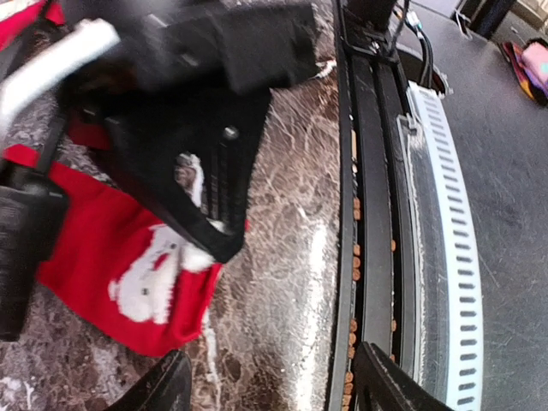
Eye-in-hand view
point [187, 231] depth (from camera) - 11.1 centimeters
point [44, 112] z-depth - 20.7 centimeters
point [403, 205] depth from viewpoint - 21.1 centimeters
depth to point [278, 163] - 21.3 centimeters
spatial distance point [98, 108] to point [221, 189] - 6.6 centimeters
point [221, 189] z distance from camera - 12.8 centimeters
